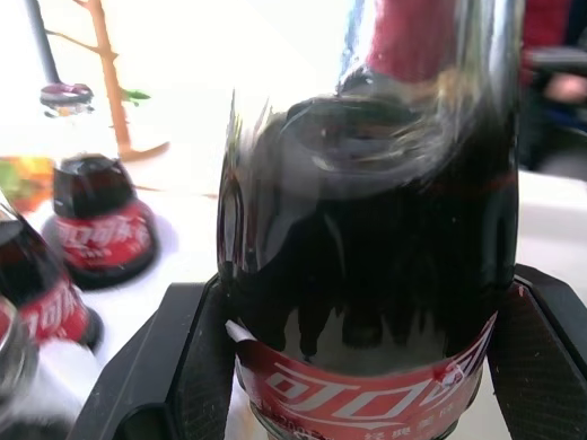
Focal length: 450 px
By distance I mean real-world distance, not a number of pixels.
<question>how far is it the point at 195,363 to the point at 504,185</question>
<answer>54 millimeters</answer>
<question>Out of the point at 18,375 and the point at 219,275, which one is the farther away?</question>
<answer>the point at 18,375</answer>
<question>Is the point at 504,185 or is the point at 93,208 the farther one from the camera?</question>
<answer>the point at 93,208</answer>
<question>In this picture, how far from the camera is the point at 16,272?</question>
<answer>208 millimeters</answer>
<question>Depth reading at the point at 506,183?</question>
<answer>65 millimeters</answer>
